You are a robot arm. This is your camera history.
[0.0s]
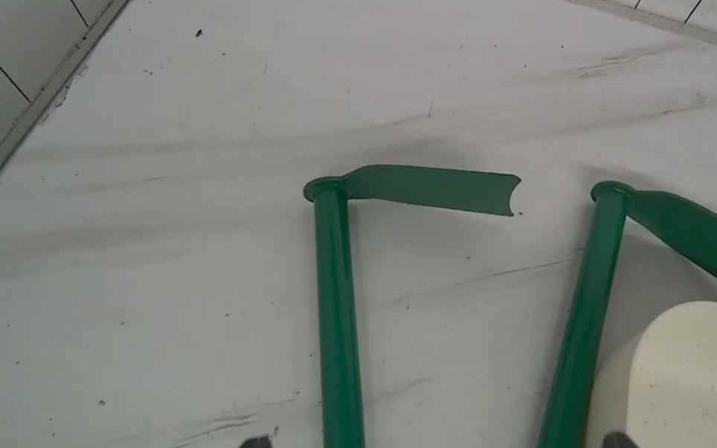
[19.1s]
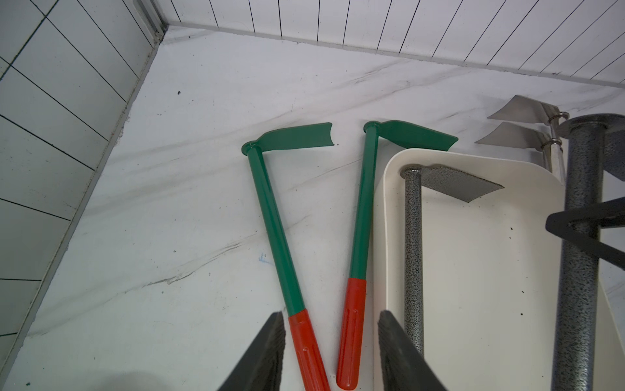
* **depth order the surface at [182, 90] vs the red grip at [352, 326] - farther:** The surface at [182, 90].
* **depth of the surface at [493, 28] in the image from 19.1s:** 44 cm.
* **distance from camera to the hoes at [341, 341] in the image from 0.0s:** 29 cm.
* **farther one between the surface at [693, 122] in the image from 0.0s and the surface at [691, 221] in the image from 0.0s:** The surface at [693, 122] in the image from 0.0s.
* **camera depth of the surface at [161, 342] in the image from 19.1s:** 25 cm.
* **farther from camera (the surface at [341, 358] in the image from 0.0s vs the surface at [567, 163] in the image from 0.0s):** The surface at [567, 163] in the image from 0.0s.
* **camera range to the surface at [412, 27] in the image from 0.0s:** 41 cm.
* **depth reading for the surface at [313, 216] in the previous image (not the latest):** 33 cm.
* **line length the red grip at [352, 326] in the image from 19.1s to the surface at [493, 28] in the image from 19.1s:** 58 cm.
